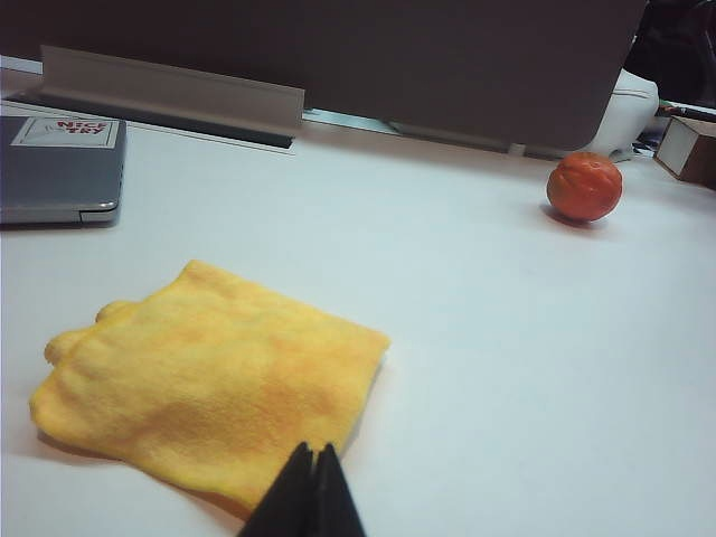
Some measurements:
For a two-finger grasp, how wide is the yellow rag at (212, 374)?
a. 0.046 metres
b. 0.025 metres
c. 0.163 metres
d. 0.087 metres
c
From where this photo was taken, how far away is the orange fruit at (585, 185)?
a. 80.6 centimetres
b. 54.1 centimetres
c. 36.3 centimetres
b
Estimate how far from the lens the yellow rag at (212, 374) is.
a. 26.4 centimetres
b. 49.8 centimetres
a
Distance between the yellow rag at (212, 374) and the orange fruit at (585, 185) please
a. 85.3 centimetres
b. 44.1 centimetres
b
